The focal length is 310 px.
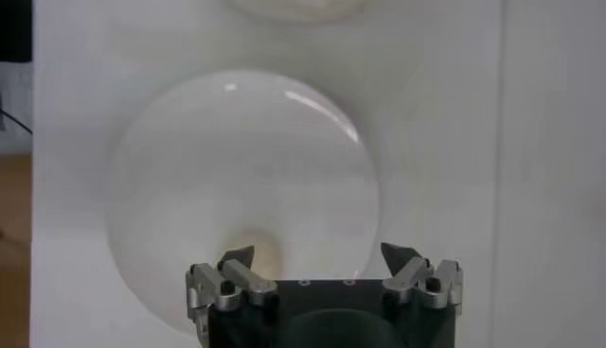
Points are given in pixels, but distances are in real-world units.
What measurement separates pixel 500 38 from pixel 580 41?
0.443 ft

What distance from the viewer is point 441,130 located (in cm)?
42.7

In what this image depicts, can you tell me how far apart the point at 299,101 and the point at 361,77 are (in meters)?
0.094

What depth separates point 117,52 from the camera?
1.149 ft

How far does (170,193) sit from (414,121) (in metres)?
0.321

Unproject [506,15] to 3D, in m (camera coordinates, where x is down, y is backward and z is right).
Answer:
(-0.234, -0.440, 0.286)

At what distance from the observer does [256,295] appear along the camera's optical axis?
14.7 cm

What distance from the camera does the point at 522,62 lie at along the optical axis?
0.445 meters

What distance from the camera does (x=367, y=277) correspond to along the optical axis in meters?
0.409

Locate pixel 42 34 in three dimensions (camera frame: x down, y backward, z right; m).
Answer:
(-0.158, -0.337, -0.287)

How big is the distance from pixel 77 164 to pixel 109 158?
0.034 m

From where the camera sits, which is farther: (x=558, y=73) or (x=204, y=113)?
(x=558, y=73)

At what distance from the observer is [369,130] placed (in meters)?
0.408

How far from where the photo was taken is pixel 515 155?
1.472ft

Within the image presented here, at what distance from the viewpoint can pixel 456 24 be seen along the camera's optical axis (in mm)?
430

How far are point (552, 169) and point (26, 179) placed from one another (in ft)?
4.324

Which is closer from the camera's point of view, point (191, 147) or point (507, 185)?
point (191, 147)

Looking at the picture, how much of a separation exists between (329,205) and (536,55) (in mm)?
378

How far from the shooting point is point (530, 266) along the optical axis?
1.500 feet

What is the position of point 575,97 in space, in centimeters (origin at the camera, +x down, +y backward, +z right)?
(-12.4, -46.5, 40.6)
